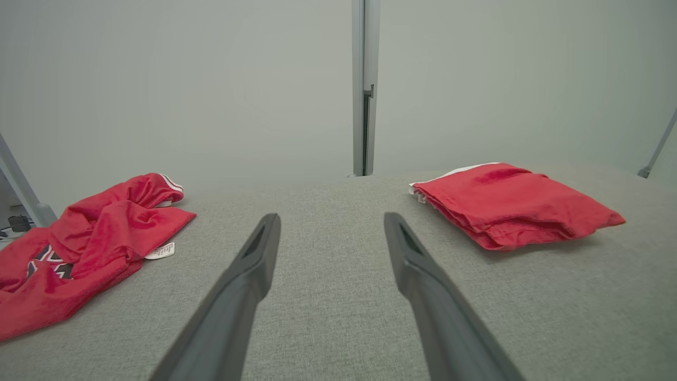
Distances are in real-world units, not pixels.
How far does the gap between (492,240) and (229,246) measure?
0.292 metres

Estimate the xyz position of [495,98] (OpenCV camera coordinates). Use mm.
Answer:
(459, -305, 746)

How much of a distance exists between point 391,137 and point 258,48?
0.431 meters

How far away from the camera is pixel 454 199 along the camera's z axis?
308 mm

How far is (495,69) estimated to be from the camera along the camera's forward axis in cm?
70.8

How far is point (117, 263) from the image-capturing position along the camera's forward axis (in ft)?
0.843

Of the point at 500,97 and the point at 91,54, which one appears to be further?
the point at 500,97

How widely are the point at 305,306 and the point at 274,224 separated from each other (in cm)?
15.7

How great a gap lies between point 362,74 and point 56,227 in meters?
0.690

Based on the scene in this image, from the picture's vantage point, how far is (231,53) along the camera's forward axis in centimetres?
63.7

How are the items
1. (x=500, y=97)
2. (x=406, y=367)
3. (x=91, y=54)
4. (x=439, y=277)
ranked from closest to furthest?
1. (x=439, y=277)
2. (x=406, y=367)
3. (x=91, y=54)
4. (x=500, y=97)

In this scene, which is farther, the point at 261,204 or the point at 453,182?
the point at 261,204

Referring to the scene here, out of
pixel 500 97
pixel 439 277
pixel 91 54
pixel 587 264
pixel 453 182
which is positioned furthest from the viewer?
pixel 500 97

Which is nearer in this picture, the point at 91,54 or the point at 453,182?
the point at 453,182

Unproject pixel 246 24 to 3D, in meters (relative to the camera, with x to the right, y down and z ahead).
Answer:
(-0.225, -0.431, 0.613)

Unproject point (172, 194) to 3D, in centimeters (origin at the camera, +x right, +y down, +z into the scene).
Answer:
(-26.8, -1.2, 40.9)

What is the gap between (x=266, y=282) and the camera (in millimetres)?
82

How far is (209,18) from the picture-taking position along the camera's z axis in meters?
0.597

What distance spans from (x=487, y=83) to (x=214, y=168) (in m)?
0.832

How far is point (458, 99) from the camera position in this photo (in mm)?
740

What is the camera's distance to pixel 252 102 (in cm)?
69.7

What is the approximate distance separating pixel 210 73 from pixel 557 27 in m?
0.935

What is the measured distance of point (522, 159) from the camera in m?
0.843
